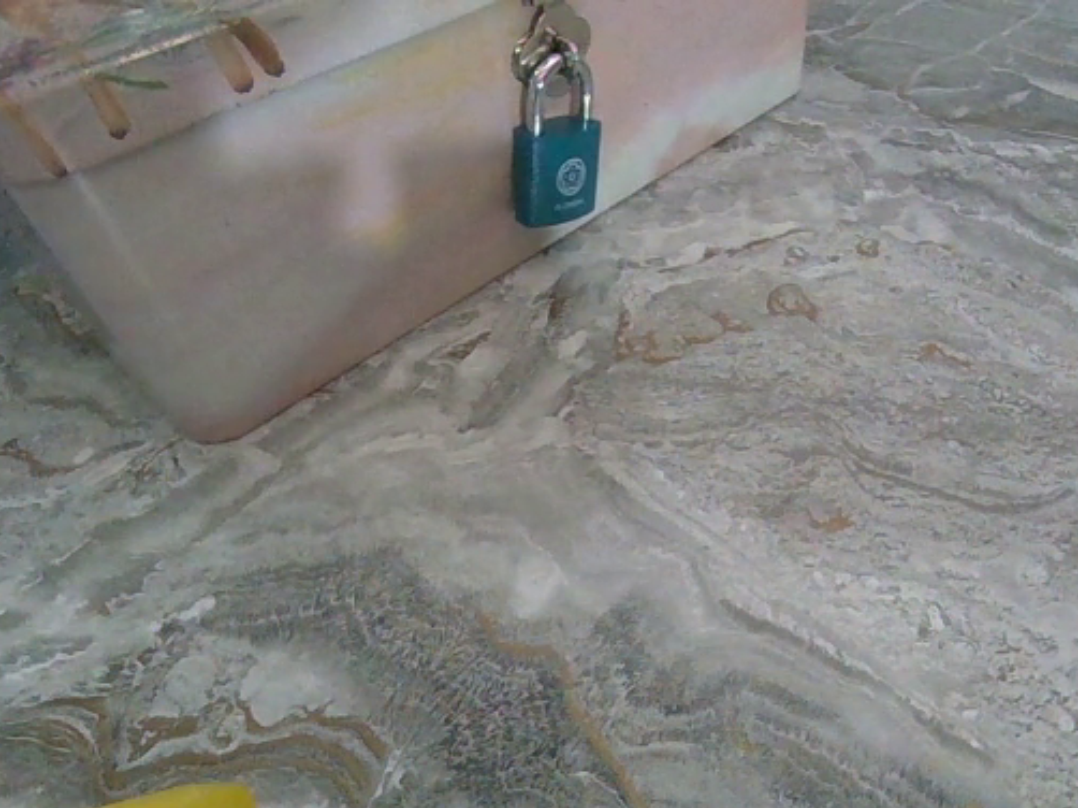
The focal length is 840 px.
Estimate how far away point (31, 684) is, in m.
0.169
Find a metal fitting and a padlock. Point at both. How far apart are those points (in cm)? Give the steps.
Metal fitting: pixel (548, 39), depth ≈ 20.7 cm
Padlock: pixel (555, 162), depth ≈ 22.4 cm
Gap across the image ≈ 2.4 cm
Depth gap = 22.4 − 20.7 = 1.7 cm
Straight-line distance = √(gap across the image² + depth gap²) = √(2.4² + 1.7²) = 2.9 cm
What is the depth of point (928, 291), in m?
0.234
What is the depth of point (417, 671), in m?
0.168
